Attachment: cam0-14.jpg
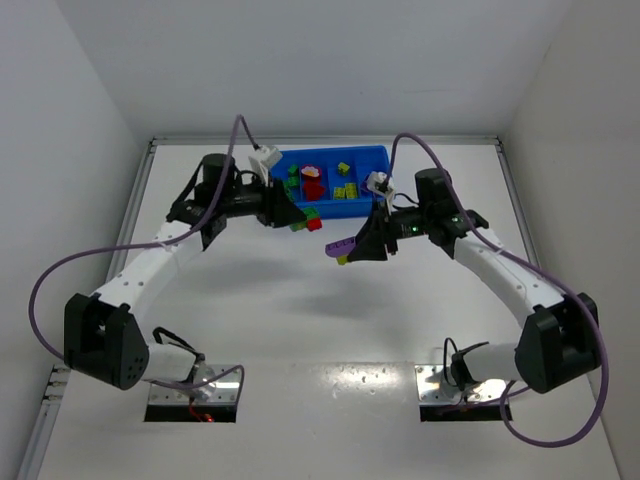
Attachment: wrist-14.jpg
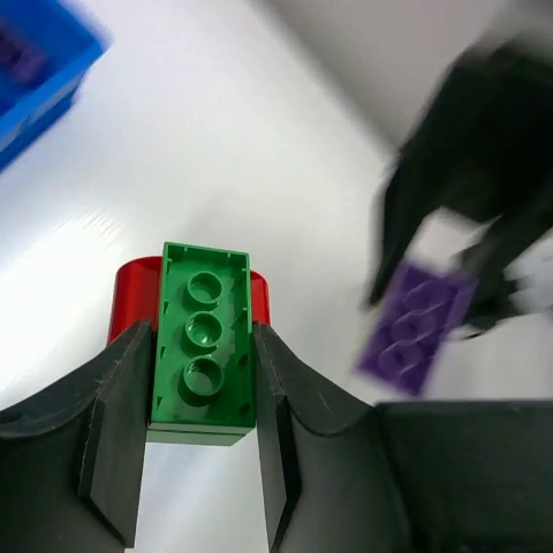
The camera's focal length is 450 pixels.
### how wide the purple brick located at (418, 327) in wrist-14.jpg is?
2.8 cm

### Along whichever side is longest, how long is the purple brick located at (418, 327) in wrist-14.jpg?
5.8 cm

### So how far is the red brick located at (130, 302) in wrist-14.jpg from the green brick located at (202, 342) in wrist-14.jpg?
3.4 cm

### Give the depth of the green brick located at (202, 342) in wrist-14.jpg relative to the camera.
14.5 cm

